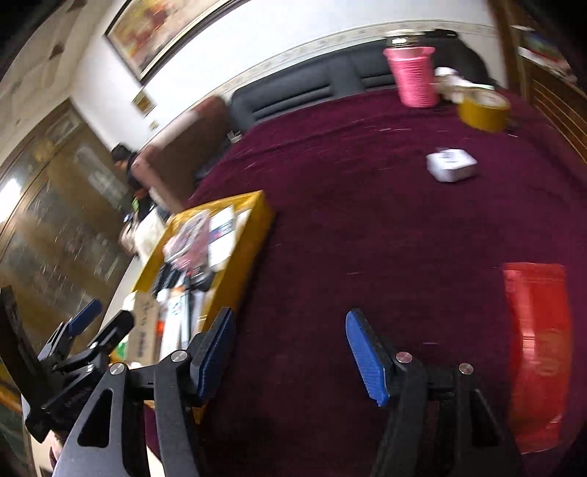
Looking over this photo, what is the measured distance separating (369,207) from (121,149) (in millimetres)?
2021

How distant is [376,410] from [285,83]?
1.610m

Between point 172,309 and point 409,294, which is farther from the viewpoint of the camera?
point 172,309

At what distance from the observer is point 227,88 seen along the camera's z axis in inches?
57.74

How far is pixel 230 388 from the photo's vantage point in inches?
7.78

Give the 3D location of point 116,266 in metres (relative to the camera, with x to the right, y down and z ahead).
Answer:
(-2.334, 0.180, 2.367)

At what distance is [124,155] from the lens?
1.356 metres

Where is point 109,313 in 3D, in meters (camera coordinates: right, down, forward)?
(-2.296, 0.757, 2.107)

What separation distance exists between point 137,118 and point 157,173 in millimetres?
1577

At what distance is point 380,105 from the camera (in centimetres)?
41.3

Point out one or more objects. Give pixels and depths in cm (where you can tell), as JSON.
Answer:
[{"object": "yellow tape roll", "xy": [483, 107]}, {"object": "small white box", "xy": [452, 166], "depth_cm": 20.4}, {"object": "shiny red packet", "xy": [539, 352]}, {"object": "pink-sleeved bottle", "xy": [413, 75]}]

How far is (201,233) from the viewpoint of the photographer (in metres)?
0.308

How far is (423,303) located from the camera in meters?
0.168

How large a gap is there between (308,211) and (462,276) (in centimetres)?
20.8

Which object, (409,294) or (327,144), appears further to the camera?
(327,144)

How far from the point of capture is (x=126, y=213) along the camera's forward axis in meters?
2.525

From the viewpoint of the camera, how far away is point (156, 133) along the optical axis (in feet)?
6.538

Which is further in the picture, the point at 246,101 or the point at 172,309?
the point at 246,101
